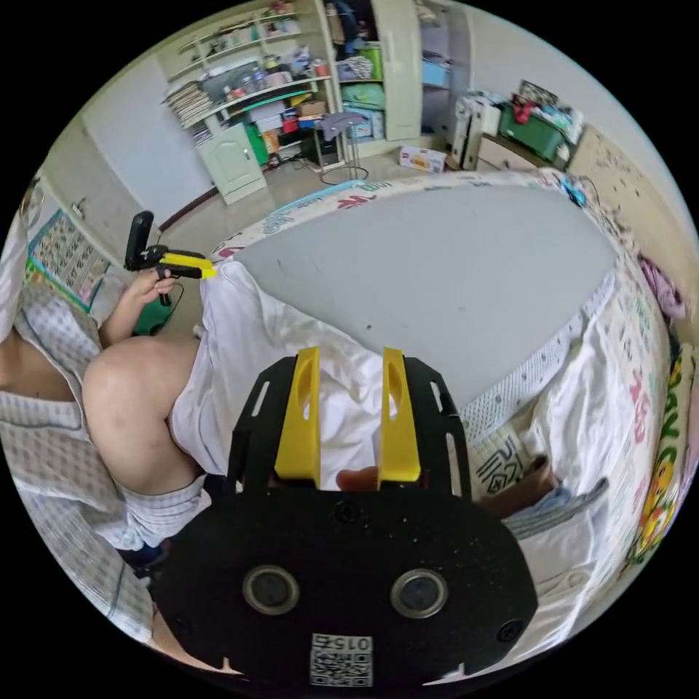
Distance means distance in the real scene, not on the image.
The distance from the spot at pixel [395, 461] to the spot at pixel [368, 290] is 30.7 cm.
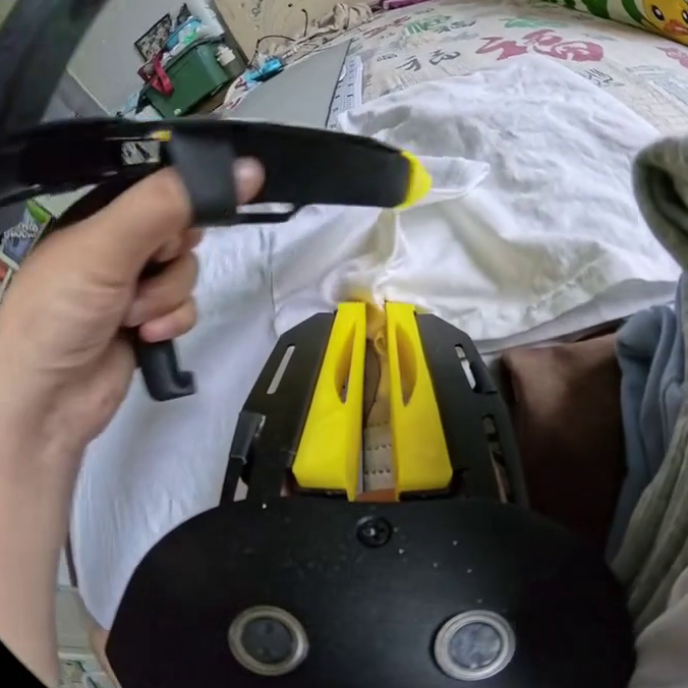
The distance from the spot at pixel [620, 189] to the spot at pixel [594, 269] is 8.8 cm.
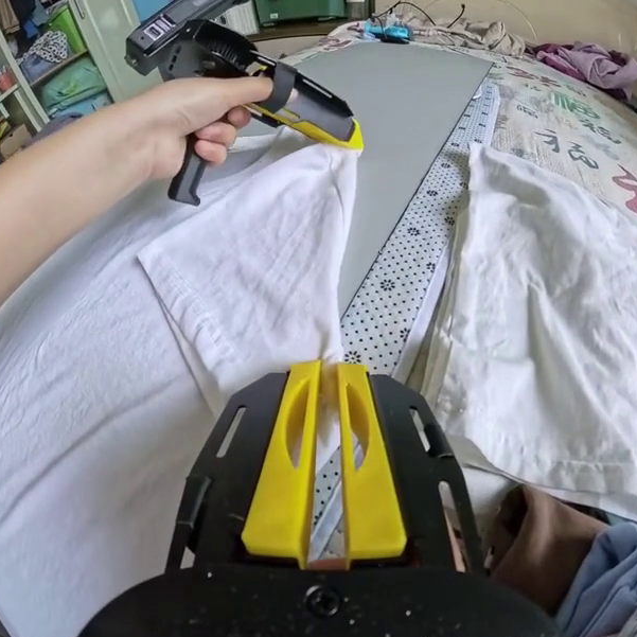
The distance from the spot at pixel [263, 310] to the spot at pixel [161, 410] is 10.4 cm.
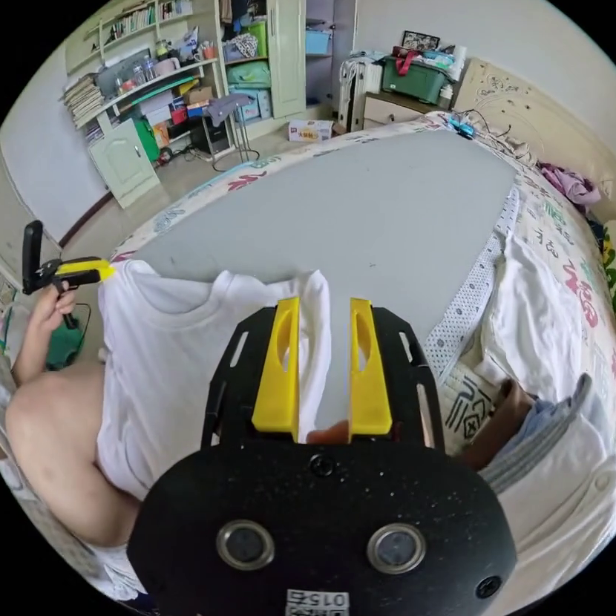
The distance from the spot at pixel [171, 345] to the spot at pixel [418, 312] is 35.4 cm.
